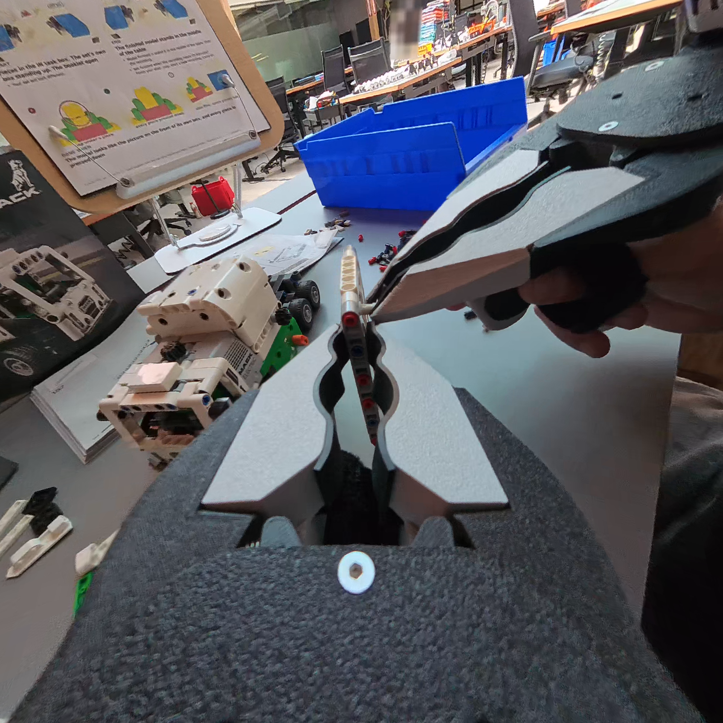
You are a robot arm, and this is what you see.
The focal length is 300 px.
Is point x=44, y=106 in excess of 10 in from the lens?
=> Yes
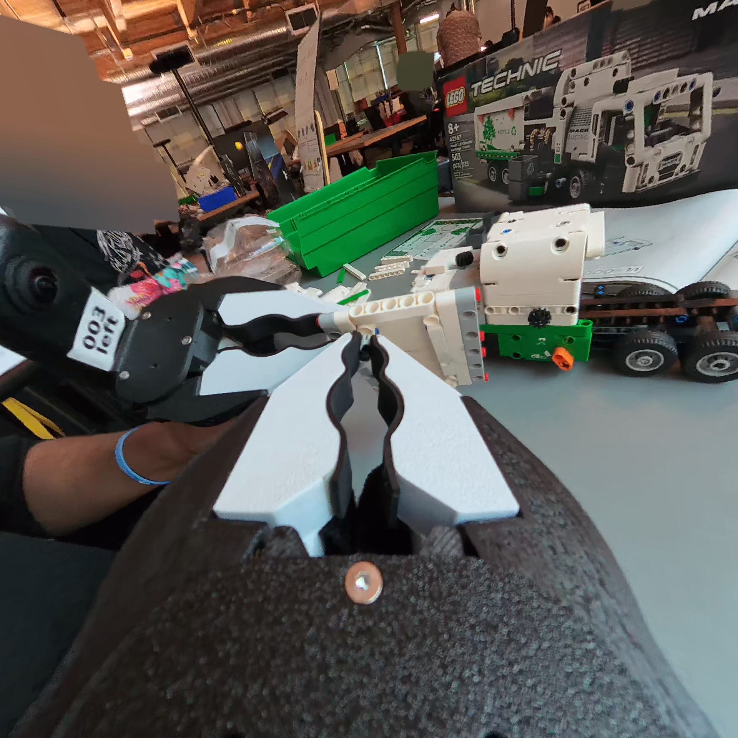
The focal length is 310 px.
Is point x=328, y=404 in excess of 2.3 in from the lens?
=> Yes
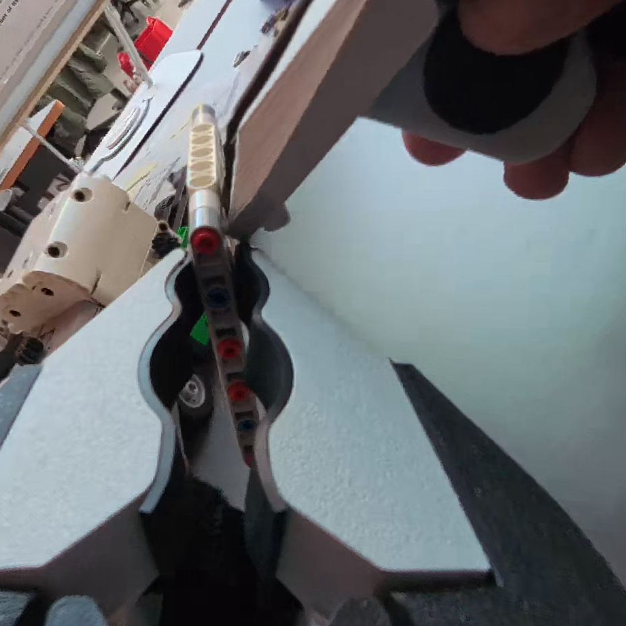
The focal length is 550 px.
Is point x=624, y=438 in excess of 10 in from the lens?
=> No
